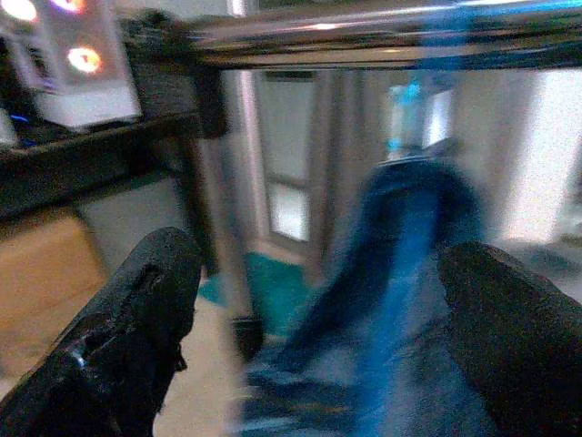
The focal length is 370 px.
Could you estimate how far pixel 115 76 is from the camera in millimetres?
1021

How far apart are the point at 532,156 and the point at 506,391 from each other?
1.849 ft

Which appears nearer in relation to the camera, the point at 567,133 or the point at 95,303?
the point at 95,303

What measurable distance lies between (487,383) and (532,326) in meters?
0.019

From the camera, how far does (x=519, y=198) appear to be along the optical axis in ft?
1.849

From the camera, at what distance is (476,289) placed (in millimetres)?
84

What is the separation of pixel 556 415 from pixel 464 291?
0.096ft

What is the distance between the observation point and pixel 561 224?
55.8 cm

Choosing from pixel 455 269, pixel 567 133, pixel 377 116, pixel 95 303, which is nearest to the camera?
pixel 95 303

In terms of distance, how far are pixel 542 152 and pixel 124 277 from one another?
60.4 centimetres

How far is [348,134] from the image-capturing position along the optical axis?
0.961 metres

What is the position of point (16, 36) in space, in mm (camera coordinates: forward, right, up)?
(1020, -757, 490)

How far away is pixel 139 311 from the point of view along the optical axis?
67 mm

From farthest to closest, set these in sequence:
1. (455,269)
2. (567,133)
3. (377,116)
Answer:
(377,116)
(567,133)
(455,269)

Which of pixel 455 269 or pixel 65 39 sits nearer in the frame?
pixel 455 269

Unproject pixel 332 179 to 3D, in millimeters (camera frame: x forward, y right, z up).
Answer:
(1060, 118, 100)

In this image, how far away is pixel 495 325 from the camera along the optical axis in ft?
0.253

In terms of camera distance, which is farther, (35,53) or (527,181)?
(35,53)

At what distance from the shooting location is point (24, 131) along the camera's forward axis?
0.993 metres

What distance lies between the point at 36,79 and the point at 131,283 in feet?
3.925

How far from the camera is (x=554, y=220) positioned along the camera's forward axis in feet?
1.807

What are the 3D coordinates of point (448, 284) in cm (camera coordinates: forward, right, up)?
(9.6, 4.1, -1.8)
